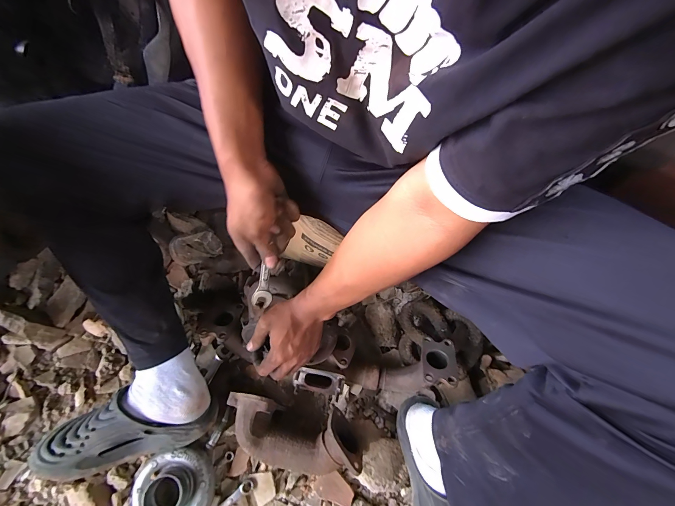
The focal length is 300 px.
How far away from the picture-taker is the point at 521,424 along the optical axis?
0.316m

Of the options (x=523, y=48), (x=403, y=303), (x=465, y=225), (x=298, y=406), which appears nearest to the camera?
(x=523, y=48)

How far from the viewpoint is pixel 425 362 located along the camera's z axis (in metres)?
0.516

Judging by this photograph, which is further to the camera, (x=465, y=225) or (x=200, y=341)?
(x=200, y=341)

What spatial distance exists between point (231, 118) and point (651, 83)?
1.021ft

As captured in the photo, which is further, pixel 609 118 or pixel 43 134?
pixel 43 134

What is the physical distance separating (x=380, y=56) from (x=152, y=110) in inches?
13.77

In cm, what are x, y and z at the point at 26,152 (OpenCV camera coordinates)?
(-38.4, -12.4, 37.4)

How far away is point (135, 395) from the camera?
18.89 inches

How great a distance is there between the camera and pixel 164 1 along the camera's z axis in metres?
0.441

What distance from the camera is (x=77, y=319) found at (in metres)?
0.604

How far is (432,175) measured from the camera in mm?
240

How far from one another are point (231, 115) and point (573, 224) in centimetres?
33.4

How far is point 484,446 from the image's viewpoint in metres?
0.372

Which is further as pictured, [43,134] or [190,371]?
[190,371]

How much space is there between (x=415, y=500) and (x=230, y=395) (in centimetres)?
35.1

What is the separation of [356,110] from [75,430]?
2.036ft

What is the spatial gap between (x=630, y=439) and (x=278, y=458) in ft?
1.488

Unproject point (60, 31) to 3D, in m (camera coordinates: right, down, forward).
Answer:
(-0.451, -0.361, 0.493)

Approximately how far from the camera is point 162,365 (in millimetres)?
486

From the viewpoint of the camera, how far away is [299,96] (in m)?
0.264

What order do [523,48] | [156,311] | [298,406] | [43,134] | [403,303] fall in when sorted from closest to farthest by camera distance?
[523,48] < [43,134] < [156,311] < [298,406] < [403,303]

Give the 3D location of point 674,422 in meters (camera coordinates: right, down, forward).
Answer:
(0.209, 0.105, 0.187)
